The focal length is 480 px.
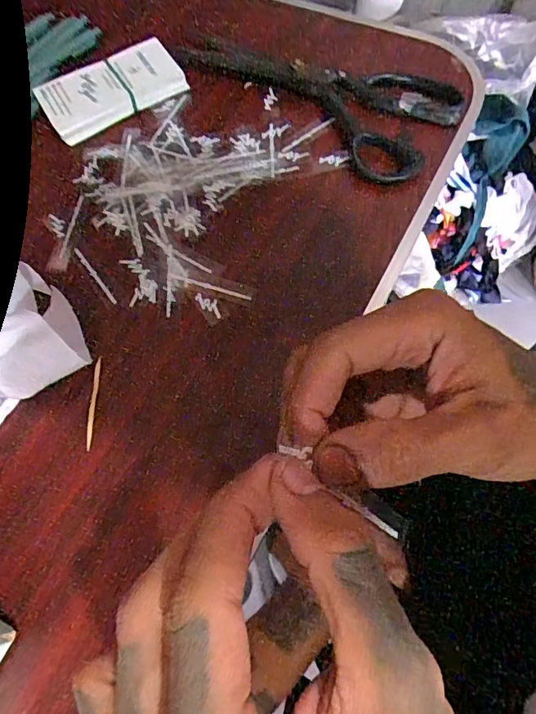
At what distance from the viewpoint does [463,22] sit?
817 millimetres

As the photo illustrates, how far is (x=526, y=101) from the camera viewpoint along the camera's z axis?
2.544 feet

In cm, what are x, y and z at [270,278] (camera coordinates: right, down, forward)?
(0.2, -5.2, 32.1)

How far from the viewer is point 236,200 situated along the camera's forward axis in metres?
0.350

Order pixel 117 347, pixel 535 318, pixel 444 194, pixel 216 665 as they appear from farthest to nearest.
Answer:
pixel 535 318
pixel 444 194
pixel 117 347
pixel 216 665

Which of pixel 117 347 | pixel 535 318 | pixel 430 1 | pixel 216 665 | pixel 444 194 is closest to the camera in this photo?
pixel 216 665

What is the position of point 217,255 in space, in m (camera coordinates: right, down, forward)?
(-0.035, -0.070, 0.333)

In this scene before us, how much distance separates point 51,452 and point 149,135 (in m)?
0.252

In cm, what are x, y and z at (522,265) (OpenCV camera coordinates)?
(52.1, -18.6, 98.3)

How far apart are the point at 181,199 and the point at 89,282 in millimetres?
89

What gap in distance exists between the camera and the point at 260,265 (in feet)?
1.070

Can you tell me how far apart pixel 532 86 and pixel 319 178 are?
626 millimetres

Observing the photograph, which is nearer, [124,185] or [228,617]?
[228,617]

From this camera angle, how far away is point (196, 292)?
12.54 inches

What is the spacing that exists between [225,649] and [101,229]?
30.0 cm

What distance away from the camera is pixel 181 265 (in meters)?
0.329

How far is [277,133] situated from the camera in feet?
1.208

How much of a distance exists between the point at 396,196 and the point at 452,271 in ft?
2.374

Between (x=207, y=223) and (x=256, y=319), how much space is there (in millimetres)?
87

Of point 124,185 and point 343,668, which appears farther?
point 124,185

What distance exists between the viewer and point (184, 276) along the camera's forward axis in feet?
1.065

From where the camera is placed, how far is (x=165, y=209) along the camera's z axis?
346 millimetres

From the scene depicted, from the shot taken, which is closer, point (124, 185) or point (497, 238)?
point (124, 185)
